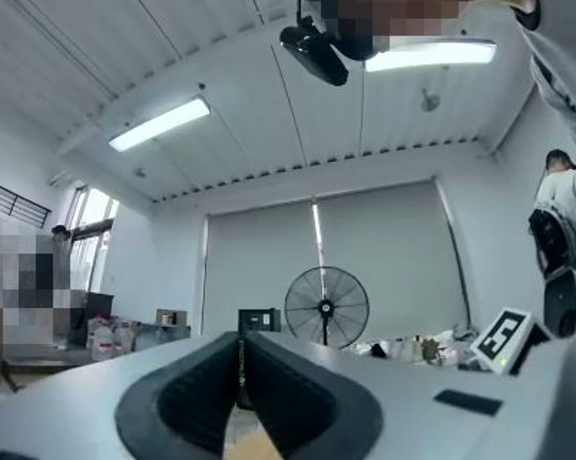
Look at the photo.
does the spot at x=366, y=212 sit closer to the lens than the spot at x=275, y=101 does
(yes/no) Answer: no
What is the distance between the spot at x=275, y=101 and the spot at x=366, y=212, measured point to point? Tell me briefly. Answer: Straight line: 1.87 metres.
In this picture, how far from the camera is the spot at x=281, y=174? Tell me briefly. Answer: Somewhere near 3.03 metres.
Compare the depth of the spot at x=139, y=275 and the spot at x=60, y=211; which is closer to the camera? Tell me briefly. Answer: The spot at x=139, y=275, I think.
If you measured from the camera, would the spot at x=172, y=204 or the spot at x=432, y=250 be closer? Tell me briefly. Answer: It's the spot at x=432, y=250.
